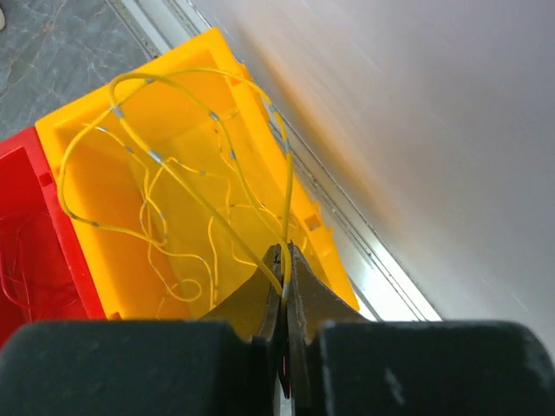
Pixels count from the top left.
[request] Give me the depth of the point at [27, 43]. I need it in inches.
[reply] 12.6in
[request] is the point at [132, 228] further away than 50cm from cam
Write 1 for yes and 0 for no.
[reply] 0
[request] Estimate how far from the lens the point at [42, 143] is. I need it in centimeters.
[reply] 21.5cm
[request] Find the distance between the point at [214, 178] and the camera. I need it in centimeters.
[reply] 27.4cm
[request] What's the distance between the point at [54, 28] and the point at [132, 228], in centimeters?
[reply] 20.7cm
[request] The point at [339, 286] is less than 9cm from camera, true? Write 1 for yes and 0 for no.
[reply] 0
